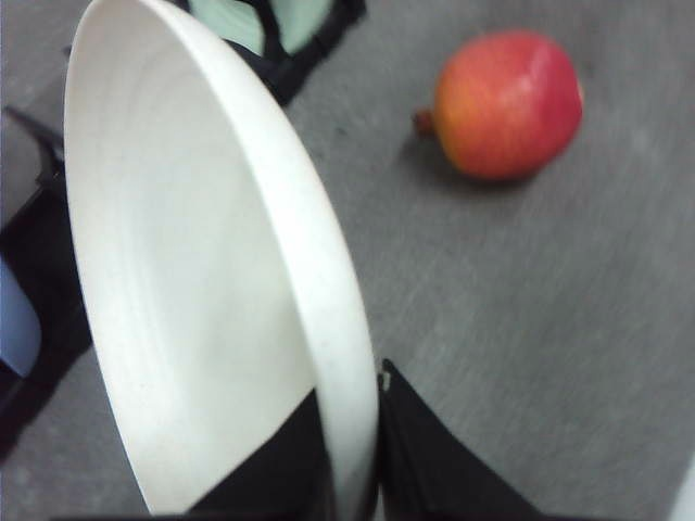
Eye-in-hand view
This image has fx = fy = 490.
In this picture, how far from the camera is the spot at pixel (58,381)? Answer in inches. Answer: 12 in or so.
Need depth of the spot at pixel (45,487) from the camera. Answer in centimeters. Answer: Looks like 29 cm.
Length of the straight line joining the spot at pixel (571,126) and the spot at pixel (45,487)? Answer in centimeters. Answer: About 36 cm.
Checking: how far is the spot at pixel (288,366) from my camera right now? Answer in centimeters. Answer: That's 16 cm.
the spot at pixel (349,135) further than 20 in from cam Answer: Nope
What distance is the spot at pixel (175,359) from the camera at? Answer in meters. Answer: About 0.22 m.
